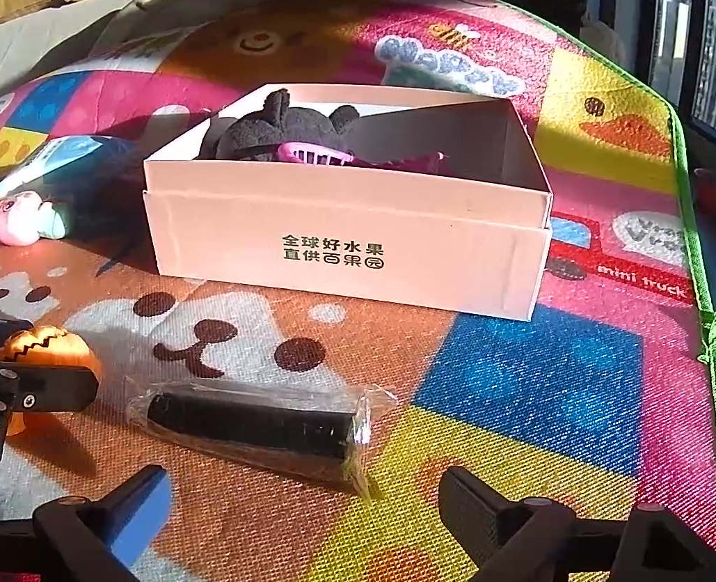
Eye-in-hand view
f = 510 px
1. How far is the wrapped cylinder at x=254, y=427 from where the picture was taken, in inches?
About 6.6 in.
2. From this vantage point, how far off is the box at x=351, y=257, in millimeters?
About 244 mm.
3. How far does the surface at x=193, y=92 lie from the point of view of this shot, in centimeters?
About 47.8 cm.
